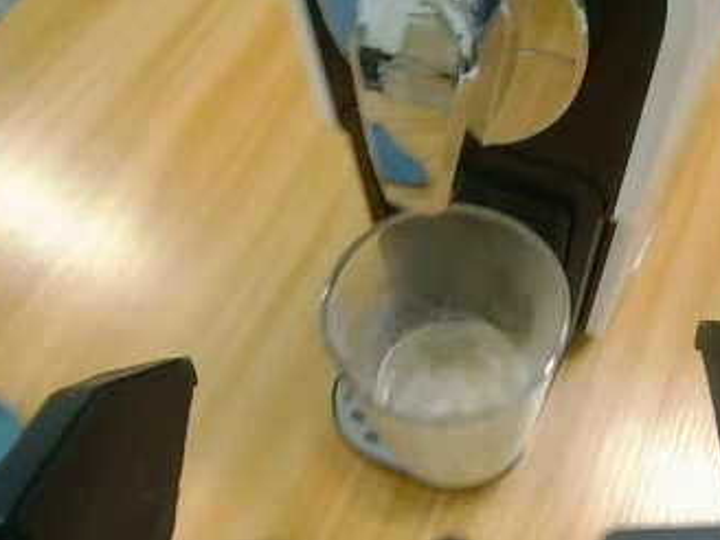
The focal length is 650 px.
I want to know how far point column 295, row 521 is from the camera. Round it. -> Its depth is about 27 centimetres.
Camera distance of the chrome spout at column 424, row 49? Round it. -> Close to 14 centimetres.
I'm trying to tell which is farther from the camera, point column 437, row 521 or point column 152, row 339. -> Point column 152, row 339 is deeper.
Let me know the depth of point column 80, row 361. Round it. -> 33 centimetres, roughly.
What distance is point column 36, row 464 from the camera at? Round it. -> It's roughly 8 centimetres from the lens.
